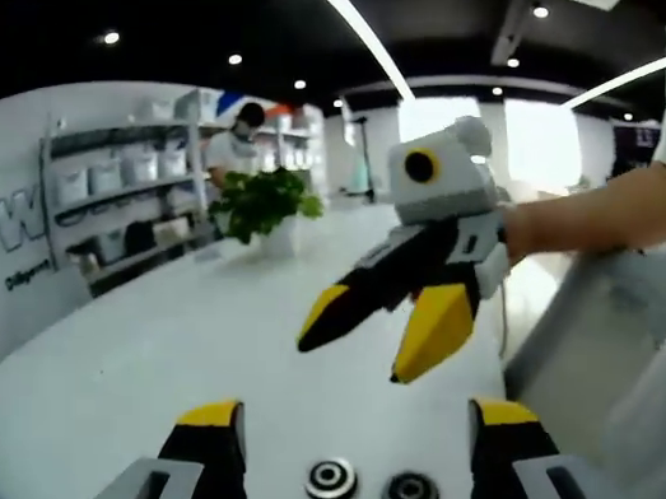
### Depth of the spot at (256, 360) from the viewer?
0.35 meters

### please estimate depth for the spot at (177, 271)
0.89 meters

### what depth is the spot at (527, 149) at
3.77 meters

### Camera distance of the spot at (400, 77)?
3.42 meters

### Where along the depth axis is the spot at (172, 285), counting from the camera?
0.73 meters

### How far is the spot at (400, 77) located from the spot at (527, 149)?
2.65 meters

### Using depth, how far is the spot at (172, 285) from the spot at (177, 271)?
0.18 meters

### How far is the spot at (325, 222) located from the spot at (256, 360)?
1.12 meters

